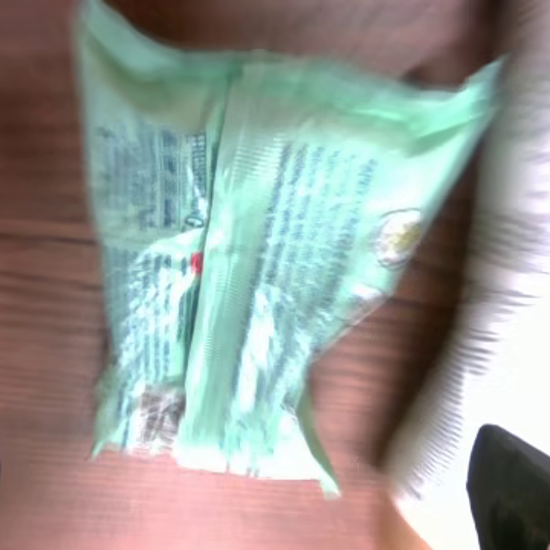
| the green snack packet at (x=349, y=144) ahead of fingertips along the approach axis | 2.2 centimetres |
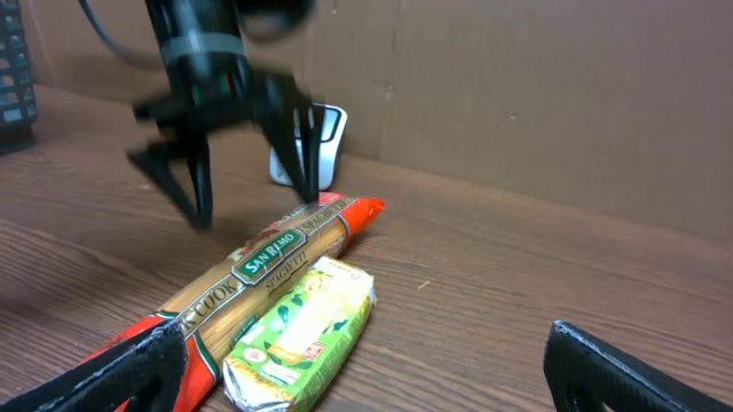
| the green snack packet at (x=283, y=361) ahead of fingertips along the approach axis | 10.7 centimetres |
